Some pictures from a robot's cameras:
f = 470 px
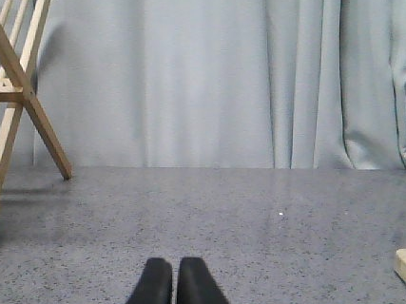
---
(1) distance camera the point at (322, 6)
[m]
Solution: I'd say 0.654 m.
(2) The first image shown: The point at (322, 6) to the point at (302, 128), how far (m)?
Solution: Straight line: 0.171 m.
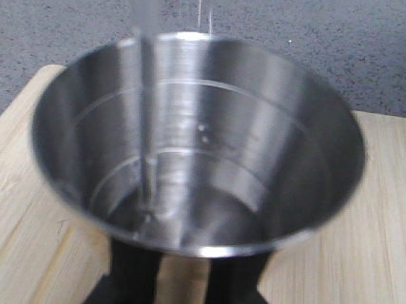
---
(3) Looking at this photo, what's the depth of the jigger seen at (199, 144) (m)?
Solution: I'd estimate 0.094 m.
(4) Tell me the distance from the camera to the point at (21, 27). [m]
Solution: 0.390 m.
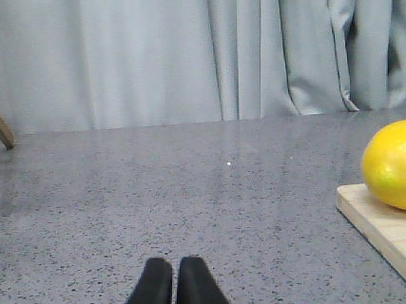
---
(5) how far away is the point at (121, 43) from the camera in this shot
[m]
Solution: 0.668 m or so.
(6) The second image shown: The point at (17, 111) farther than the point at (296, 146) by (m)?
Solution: Around 0.193 m deeper.
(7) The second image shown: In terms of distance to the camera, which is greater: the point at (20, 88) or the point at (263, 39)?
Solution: The more distant is the point at (263, 39).
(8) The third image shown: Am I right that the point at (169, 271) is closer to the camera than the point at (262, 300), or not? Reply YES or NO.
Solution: YES
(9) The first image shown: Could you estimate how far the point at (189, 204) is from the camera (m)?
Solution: The point at (189, 204) sits about 0.552 m away.
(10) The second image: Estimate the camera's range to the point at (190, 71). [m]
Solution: The depth is 0.086 m.
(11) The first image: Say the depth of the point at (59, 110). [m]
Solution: It's about 0.694 m away.
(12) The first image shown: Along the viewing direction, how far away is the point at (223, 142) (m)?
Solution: The camera is 0.711 m from the point at (223, 142).
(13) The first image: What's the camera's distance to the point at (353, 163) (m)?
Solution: It's roughly 0.722 m from the lens.
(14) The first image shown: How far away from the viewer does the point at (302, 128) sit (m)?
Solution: The depth is 0.701 m.
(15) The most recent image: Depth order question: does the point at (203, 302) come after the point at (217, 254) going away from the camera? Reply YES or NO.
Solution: NO
